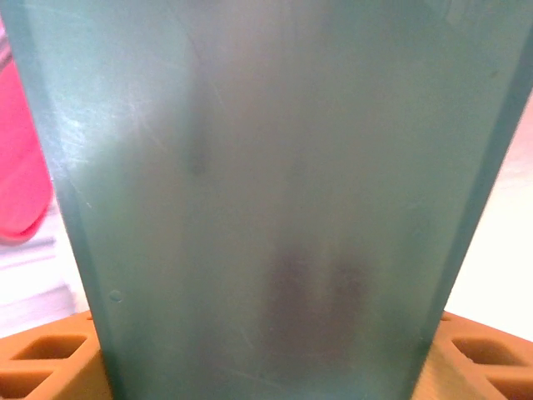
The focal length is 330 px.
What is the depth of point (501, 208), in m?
0.174
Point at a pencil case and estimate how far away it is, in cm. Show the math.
Location: (266, 183)
Endpoints: (58, 200), (485, 200)
Apparent size = 485 - 58 = 427 px
Physical size: about 6.7 cm
Distance from the camera = focal length * physical size / apparent size = 330 * 6.7 / 427 = 5.2 cm
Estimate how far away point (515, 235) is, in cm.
17.2
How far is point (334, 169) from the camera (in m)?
0.049
